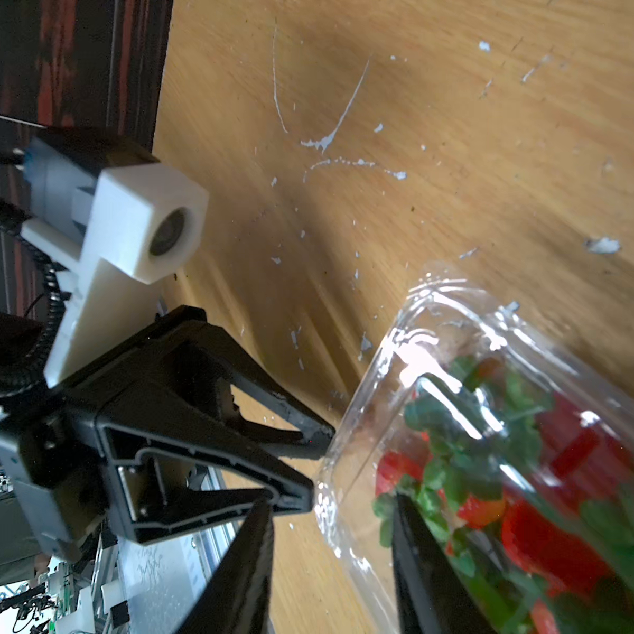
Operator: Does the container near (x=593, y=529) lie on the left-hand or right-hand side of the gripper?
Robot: From what I can see, right.
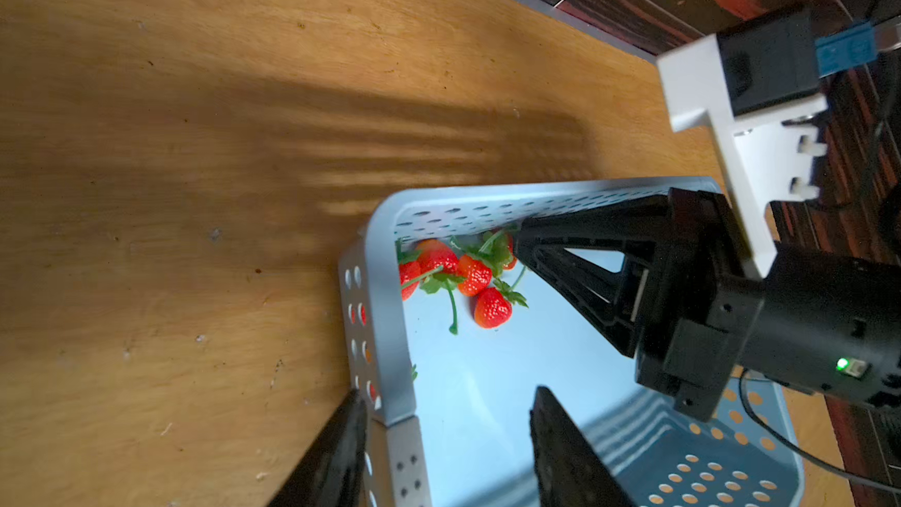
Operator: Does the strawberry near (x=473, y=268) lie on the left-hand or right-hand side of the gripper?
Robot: From what I can see, right.
